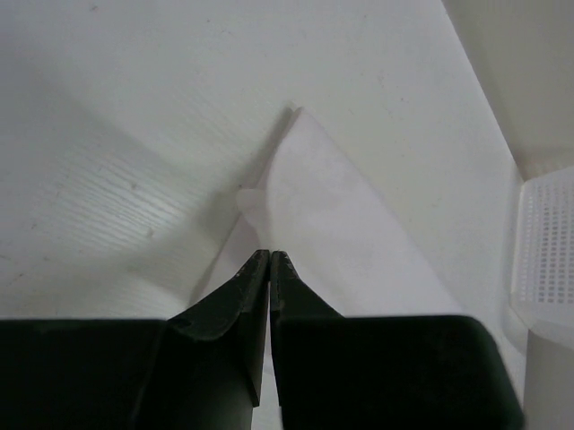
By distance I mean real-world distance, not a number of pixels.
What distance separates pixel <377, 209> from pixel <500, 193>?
41.1 centimetres

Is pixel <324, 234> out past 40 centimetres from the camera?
no

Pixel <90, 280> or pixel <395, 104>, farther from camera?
pixel <395, 104>

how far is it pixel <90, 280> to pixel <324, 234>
16.6 centimetres

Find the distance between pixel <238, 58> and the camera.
22.5 centimetres

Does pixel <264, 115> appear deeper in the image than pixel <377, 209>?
no

